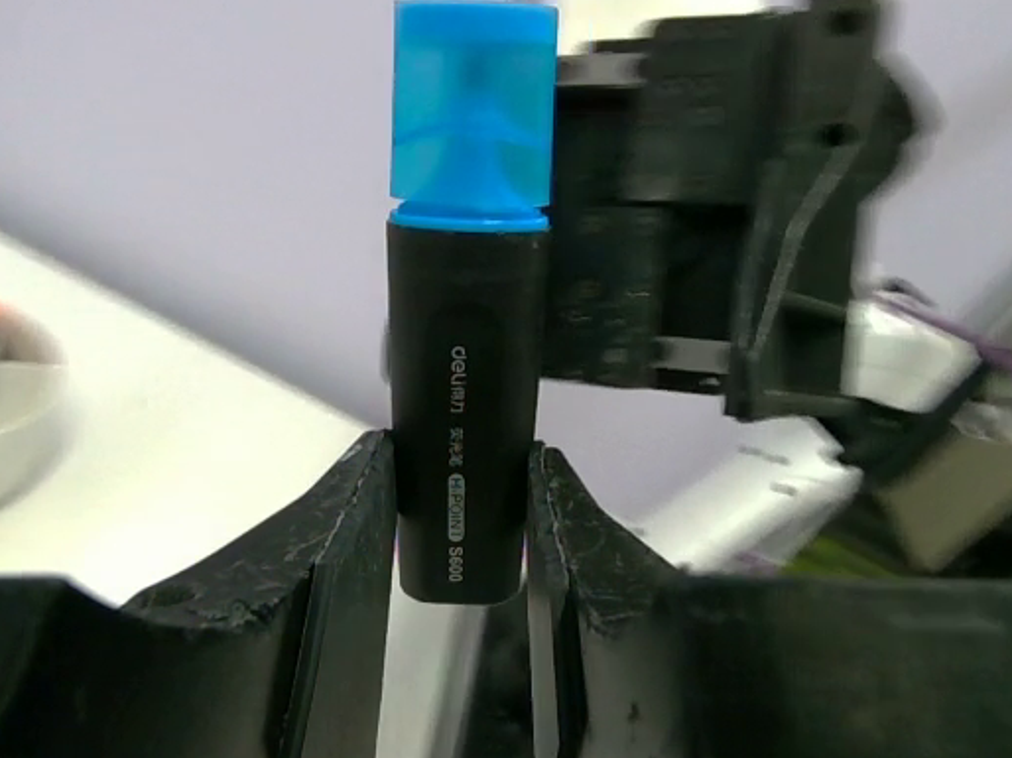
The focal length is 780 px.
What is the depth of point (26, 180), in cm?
77.2
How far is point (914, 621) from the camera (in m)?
0.033
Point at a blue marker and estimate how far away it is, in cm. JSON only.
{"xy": [475, 62], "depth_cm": 11.8}
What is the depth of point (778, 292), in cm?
14.8
